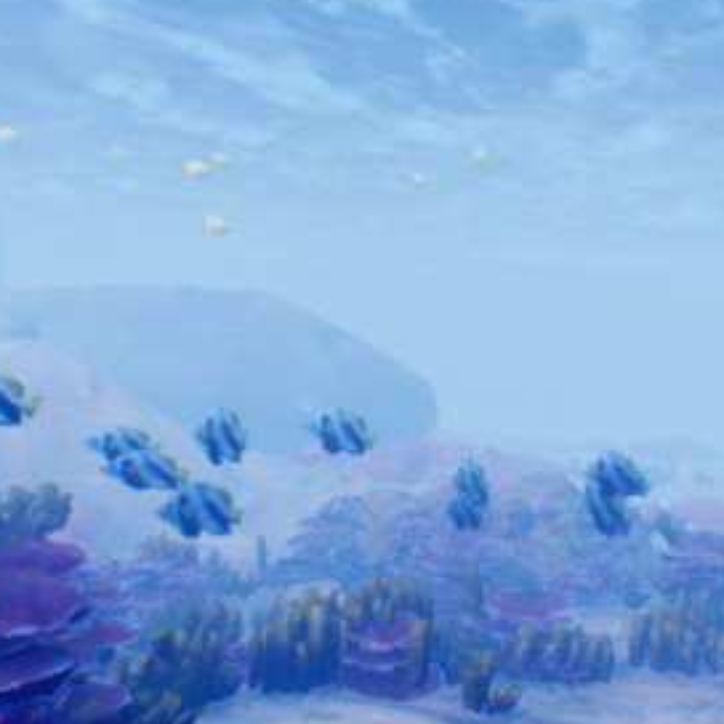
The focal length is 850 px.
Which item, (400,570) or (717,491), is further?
(717,491)

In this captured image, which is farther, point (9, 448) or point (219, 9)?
point (219, 9)

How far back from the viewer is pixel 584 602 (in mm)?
12459

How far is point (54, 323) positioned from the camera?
3354cm

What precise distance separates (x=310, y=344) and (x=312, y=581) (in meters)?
15.9

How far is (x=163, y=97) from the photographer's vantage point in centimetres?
2976

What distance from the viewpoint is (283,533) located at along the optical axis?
17.6m

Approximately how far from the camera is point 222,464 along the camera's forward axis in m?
20.0

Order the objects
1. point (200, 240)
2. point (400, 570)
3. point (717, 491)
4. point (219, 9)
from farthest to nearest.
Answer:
point (200, 240), point (717, 491), point (219, 9), point (400, 570)

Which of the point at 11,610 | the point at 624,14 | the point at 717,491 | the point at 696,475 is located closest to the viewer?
the point at 11,610

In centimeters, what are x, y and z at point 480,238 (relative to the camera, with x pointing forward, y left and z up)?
(5469, -800, 804)

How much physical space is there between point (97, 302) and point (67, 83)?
798 centimetres

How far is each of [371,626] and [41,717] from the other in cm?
345

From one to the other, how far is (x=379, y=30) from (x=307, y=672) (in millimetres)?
19306

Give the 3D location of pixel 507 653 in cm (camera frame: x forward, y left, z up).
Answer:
(936, -167, -325)

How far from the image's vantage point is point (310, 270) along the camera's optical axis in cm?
7365

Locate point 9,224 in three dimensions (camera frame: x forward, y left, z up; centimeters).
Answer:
(5656, 2130, 852)

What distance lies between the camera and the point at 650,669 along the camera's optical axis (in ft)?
31.0

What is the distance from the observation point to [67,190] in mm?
45423

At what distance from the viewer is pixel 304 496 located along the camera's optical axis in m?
19.8

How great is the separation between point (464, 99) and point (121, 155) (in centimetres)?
1175

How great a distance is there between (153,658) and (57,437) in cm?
1203

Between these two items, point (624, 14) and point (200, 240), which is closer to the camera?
point (624, 14)
